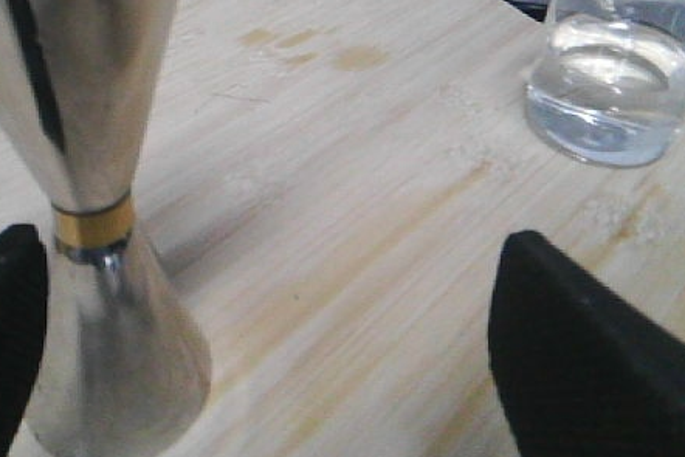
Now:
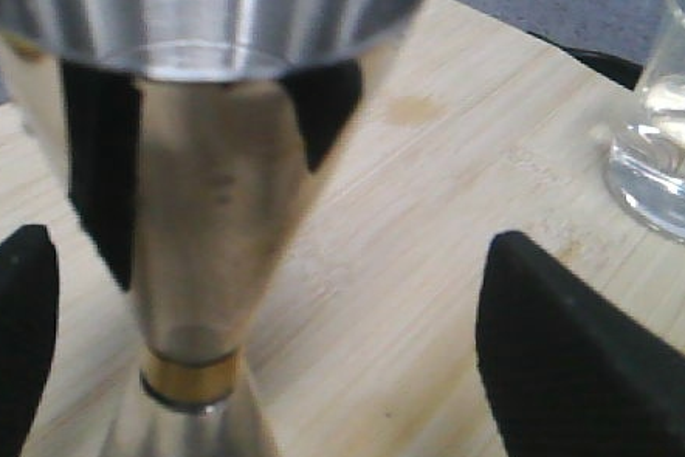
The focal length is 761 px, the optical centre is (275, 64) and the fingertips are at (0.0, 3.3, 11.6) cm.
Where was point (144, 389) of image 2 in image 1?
[59, 247]
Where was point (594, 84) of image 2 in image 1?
[532, 31]
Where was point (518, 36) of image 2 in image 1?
out of view
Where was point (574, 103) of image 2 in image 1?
[510, 47]
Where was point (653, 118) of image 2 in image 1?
[562, 55]
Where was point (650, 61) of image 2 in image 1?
[550, 2]
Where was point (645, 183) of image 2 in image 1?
[559, 113]
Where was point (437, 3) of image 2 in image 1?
out of view
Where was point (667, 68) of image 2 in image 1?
[572, 9]
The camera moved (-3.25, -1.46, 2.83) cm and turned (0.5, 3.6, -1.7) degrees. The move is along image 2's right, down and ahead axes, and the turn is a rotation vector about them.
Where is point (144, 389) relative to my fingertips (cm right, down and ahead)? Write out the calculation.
Same point in image 1: (59, 247)
Lens distortion: small
Without the rotation = (59, 247) rotated by (-0.5, -3.6, 1.7) degrees = (0, 251)
Parallax in x = 0 - 144 = -144 px
Pixels from centre = 0 - 275 = -275 px
Depth = (focal length × move right - pixels from centre × move ahead) / parallax = (761 × (-3.25) - (-275) × 2.83) / (-144) = (-2473.25 - (-778.25)) / (-144) = -1695 / (-144) = 11.8 cm
Right of the camera = (x - centre x) × depth / focal length = (144 - 275) × 11.8 / 761 = -2.0 cm
Down from the camera = (y - centre y) × depth / focal length = (389 - 64) × 11.8 / 761 = 5.0 cm
From the fingertips = (right, down, depth) - fingertips = (-2.0, 5.0, 11.8) - (0.0, 3.3, 11.6) = (-2.0, 1.7, 0.2) cm
Between the fingers? maybe
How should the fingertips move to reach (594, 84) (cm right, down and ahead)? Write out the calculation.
Same point in image 1: (532, 31)
Lens distortion: small
Without the rotation = (532, 31) rotated by (-0.5, -3.6, 1.7) degrees = (480, 45)
Parallax in x = 480 - 594 = -114 px
Pixels from centre = 480 - 275 = 205 px
Depth = (focal length × move right - pixels from centre × move ahead) / parallax = (761 × (-3.25) - 205 × 2.83) / (-114) = (-2473.25 - 580.15) / (-114) = -3053.4 / (-114) = 26.8 cm
Right of the camera = (x - centre x) × depth / focal length = (594 - 275) × 26.8 / 761 = 11.2 cm
Down from the camera = (y - centre y) × depth / focal length = (84 - 64) × 26.8 / 761 = 0.7 cm
From the fingertips = (right, down, depth) - fingertips = (11.2, 0.7, 26.8) - (0.0, 3.3, 11.6) = (11.2, -2.6, 15.2) cm
Between the fingers? no
